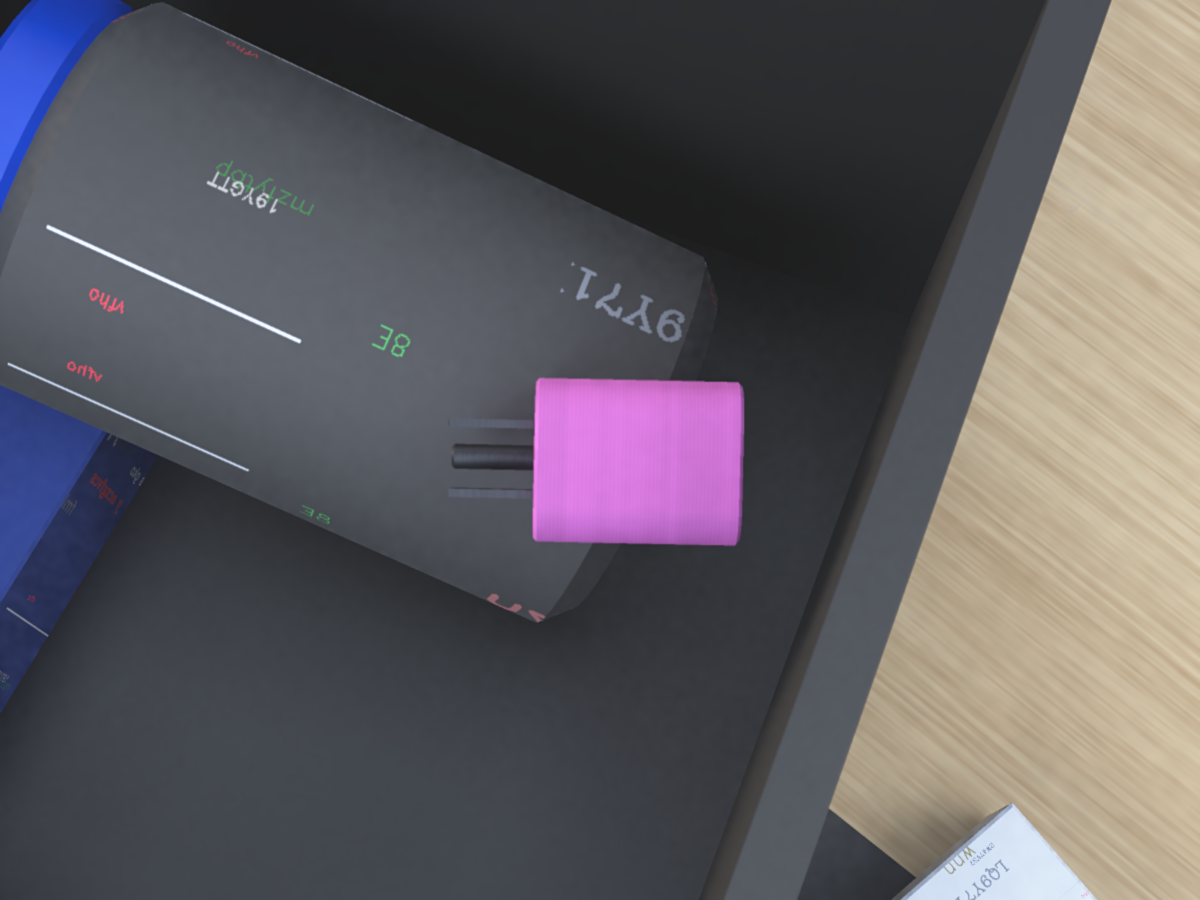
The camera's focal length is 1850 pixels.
### What distance separates the jar at pixel x=310, y=289 from the camera, in centimetres?
35 cm

### Camera distance of the charger at pixel x=624, y=461, in centimetres?
33 cm

### I'd like the distance from the camera to the spot at x=571, y=407. (in centimetres)
33 cm

### Depth of the spot at x=488, y=60 from the viewer, in centimetres?
42 cm

